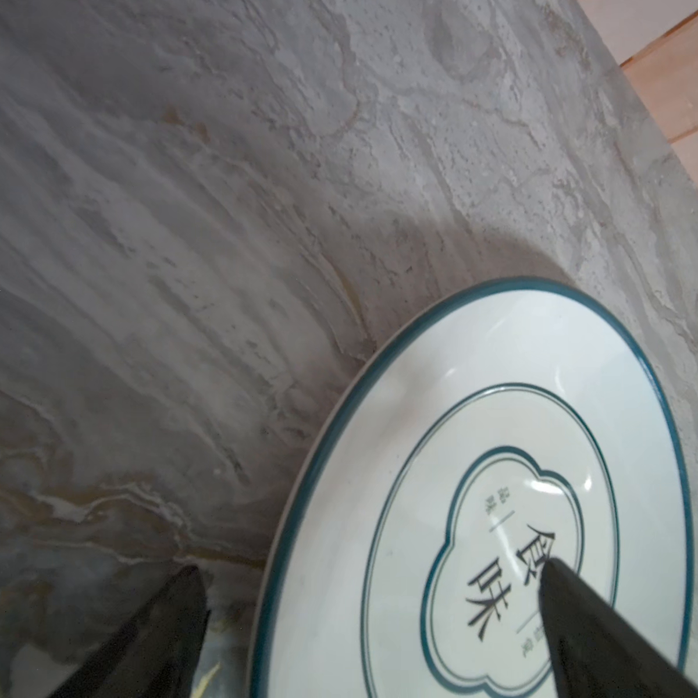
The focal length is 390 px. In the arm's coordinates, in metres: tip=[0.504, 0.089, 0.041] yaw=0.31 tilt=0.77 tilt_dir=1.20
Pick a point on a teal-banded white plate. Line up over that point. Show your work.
Teal-banded white plate: pixel (496, 454)
Spot straight below the gripper: (344, 556)
Gap right in the picture ~ 0.062 m
Gap up in the picture ~ 0.021 m
Picture right, in the arm's axes = (cos(yaw), sin(yaw)) = (cos(0.31), sin(0.31)) = (0.952, 0.305)
Picture up, in the arm's axes = (-sin(yaw), cos(yaw)) = (-0.305, 0.952)
Move = gap right * picture right + gap up * picture up = 0.062 * (0.952, 0.305) + 0.021 * (-0.305, 0.952) = (0.053, 0.039) m
New position = tip + move = (0.504, 0.089) + (0.053, 0.039) = (0.557, 0.128) m
Length of the move = sqrt(0.053**2 + 0.039**2) = 0.066 m
Lined up to begin with (within 0.02 m)? 0.066 >= 0.02, so no
